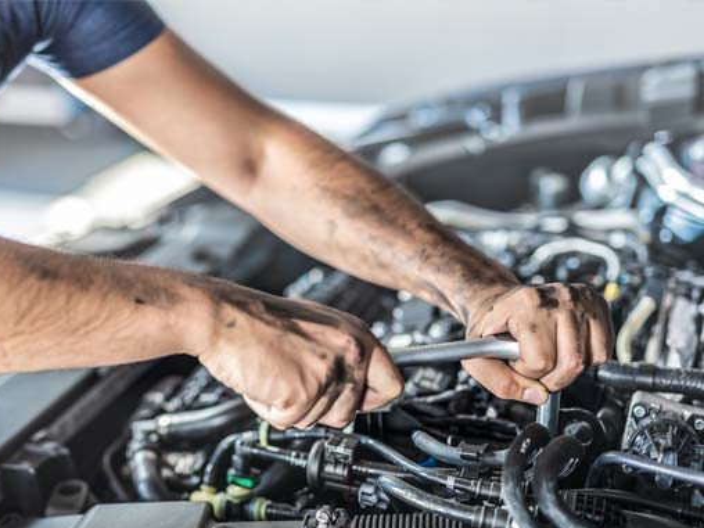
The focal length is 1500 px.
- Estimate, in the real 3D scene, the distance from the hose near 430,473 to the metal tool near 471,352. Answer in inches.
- 3.8 inches
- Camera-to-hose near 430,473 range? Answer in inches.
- 39.9 inches
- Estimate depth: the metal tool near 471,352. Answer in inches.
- 38.3 inches
